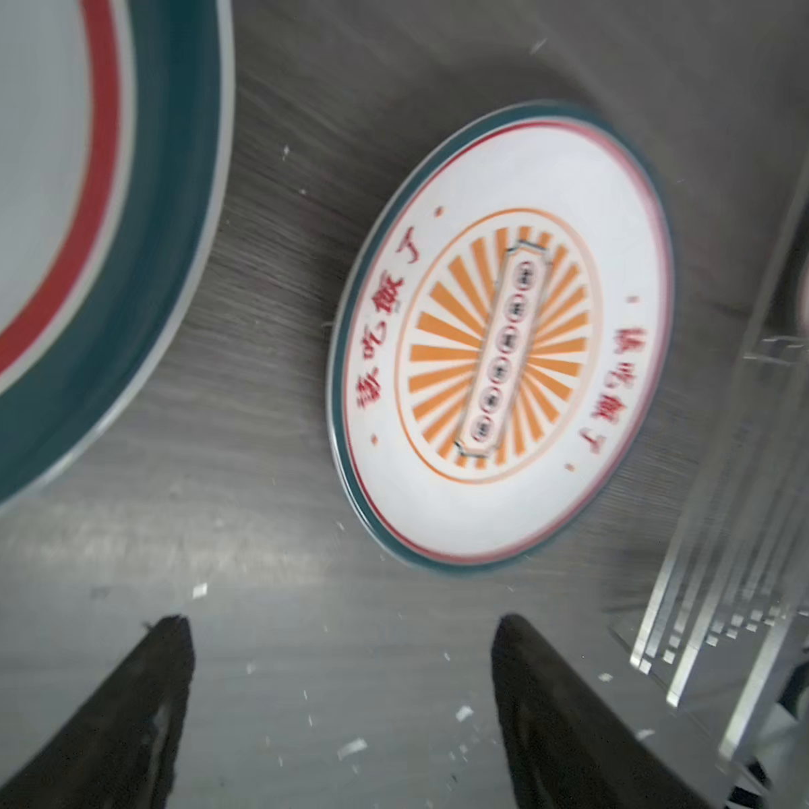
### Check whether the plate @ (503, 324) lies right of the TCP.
yes

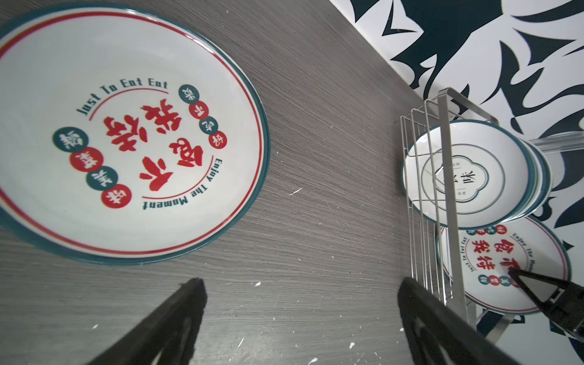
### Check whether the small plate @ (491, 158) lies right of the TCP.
yes

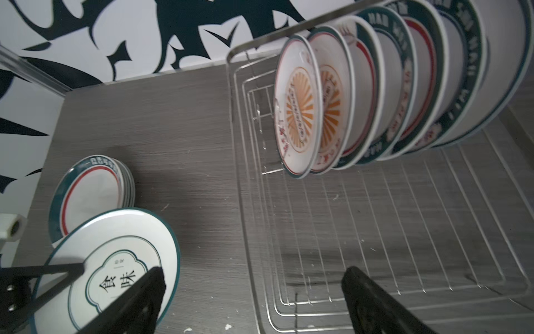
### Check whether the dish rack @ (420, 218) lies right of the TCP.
yes

